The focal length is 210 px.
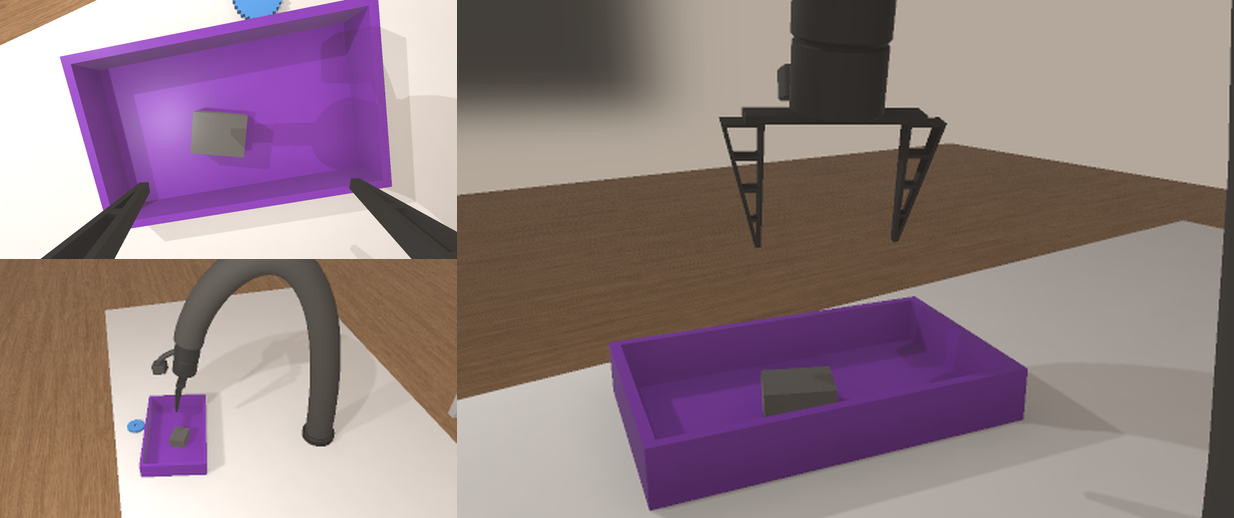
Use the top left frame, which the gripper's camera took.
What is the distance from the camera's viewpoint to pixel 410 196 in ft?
0.783

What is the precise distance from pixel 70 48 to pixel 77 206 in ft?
0.593

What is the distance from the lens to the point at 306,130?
22.7 cm

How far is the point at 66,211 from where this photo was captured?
0.815ft

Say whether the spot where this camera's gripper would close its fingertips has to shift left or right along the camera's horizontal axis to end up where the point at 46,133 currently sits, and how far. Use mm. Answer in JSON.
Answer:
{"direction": "left", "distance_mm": 217}

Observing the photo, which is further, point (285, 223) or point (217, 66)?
point (285, 223)

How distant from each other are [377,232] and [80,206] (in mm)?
356

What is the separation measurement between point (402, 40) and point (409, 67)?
0.029 metres

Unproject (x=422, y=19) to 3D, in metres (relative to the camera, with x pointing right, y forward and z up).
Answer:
(0.199, 0.212, 0.113)

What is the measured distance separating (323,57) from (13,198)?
39.1 cm

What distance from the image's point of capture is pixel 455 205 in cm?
23.9

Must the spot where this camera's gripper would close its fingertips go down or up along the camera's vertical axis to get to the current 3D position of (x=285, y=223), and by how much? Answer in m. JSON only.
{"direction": "down", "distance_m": 0.085}

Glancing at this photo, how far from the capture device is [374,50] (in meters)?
0.177

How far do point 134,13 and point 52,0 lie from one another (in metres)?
0.964

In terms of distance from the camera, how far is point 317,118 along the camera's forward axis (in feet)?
0.737

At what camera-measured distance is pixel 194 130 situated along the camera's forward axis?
0.203 metres

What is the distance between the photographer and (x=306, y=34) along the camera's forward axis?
0.213 m

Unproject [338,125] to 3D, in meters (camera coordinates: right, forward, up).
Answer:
(0.120, 0.225, 0.004)

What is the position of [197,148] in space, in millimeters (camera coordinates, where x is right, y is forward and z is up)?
(-31, 205, -18)

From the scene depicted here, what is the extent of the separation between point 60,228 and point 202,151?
8.27 inches

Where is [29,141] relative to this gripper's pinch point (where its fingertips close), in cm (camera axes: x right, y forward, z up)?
(-23.9, 13.9, 1.3)

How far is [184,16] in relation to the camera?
0.215 meters

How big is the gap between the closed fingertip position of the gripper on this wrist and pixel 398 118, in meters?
0.222
